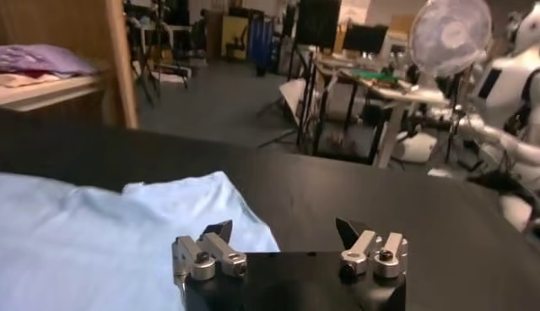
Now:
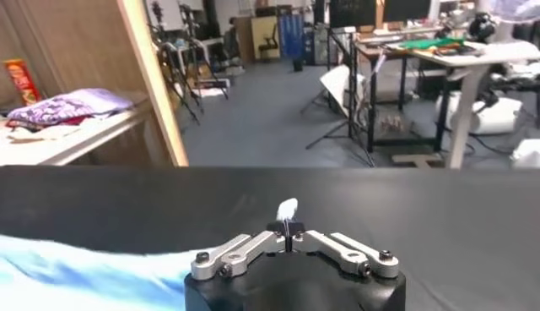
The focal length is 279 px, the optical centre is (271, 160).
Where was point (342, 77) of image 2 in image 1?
[299, 89]
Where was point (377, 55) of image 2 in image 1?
[331, 76]
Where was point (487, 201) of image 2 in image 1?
[369, 184]
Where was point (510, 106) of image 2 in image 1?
[428, 140]
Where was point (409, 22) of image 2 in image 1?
[364, 54]
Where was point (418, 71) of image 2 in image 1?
[366, 99]
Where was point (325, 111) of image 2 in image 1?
[279, 119]
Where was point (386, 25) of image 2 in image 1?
[344, 52]
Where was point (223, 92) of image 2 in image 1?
[183, 81]
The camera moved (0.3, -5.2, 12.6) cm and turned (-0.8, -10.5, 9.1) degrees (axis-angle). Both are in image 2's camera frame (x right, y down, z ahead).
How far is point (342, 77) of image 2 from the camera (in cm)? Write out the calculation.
Match in image 1: (299, 89)
Lens distortion: small
Without the rotation = (299, 89) rotated by (0.8, 10.5, -9.1) degrees = (340, 75)
Parallax in x = 340 - 342 = -2 px, too small to triangulate
Depth ≈ 316.0 cm
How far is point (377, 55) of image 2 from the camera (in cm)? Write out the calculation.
Match in image 1: (331, 76)
Lens distortion: small
Without the rotation = (331, 76) rotated by (0.8, 10.5, -9.1) degrees = (372, 54)
Parallax in x = 372 - 377 = -5 px, too small to triangulate
Depth ≈ 181.3 cm
